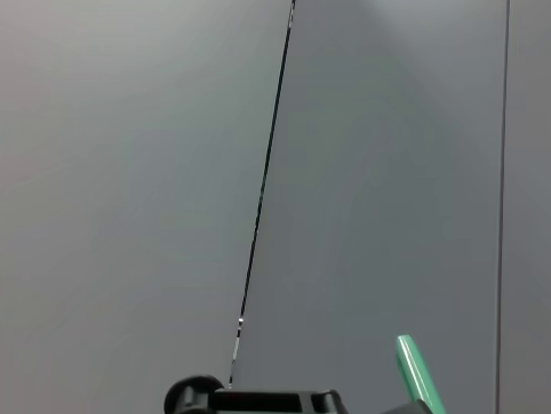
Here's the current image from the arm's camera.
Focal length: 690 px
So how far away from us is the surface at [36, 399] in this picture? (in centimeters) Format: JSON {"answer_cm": 74.7}
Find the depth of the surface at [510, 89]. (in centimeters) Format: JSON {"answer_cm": 64.5}
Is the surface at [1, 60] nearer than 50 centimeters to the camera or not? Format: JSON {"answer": false}
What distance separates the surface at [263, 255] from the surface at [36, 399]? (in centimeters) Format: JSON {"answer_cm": 31.7}
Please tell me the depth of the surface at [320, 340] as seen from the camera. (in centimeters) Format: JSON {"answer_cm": 76.3}
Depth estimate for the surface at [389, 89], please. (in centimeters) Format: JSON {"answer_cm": 80.4}
